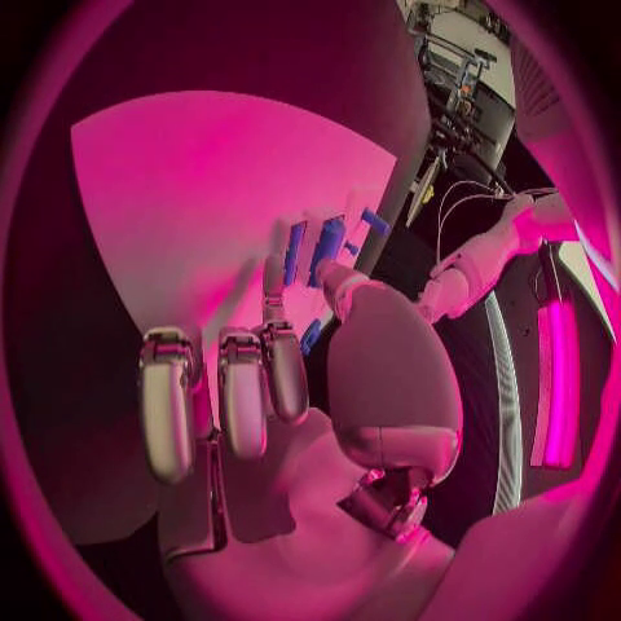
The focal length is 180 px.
Can you tell how far the point at (304,177) is from the camera? Reply in plain English.

Estimated at 12.4 cm.

Can you tell how far the point at (267,198) is from the camera? Reply in plain English.

Estimated at 10.8 cm.

Can you tell how far the point at (251,312) is from the camera? Reply in plain English.

Estimated at 16.4 cm.

Can you tell how far the point at (185,177) is from the camera? Reply in plain English.

Estimated at 6.1 cm.

Can you tell how far the point at (382,164) is from the camera? Reply in plain English.

Estimated at 22.2 cm.

Can you tell how far the point at (360,167) is from the camera? Reply in plain English.

Estimated at 17.8 cm.

